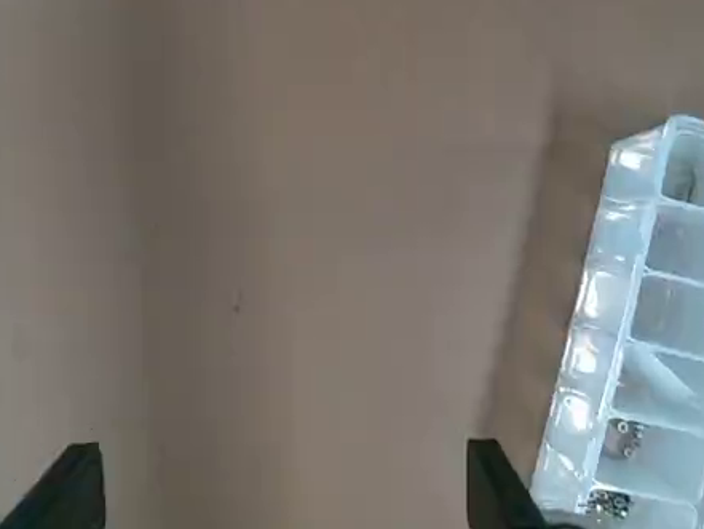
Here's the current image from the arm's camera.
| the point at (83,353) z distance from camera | 54.5 centimetres |
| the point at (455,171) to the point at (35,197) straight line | 37.6 centimetres |
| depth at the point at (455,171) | 56.2 centimetres |
